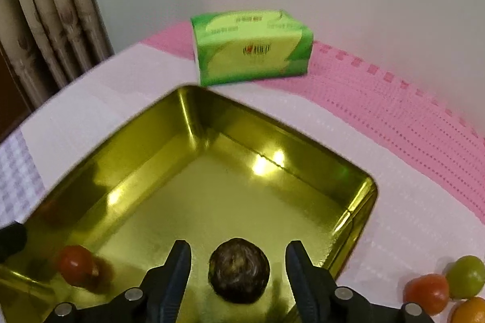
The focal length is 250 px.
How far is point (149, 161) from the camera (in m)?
0.21
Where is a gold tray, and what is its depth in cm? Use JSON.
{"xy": [202, 169], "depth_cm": 20.5}
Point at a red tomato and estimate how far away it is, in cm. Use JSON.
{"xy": [77, 265], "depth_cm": 13.9}
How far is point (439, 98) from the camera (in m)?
0.25
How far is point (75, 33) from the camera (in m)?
0.70
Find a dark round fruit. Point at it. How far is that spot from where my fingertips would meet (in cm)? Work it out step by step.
Where the fingertips would meet: at (239, 250), depth ≈ 12.9 cm
Dark round fruit: at (238, 267), depth ≈ 13.5 cm
Forward = object depth - fingertip depth = 13.5 - 12.9 = 0.6 cm
Right of the fingertips ≈ 0.0 cm
Down from the fingertips ≈ 1.2 cm
Total distance = sqrt(forward^2 + right^2 + down^2) = sqrt(0.6^2 + 0.0^2 + 1.2^2) = 1.3 cm
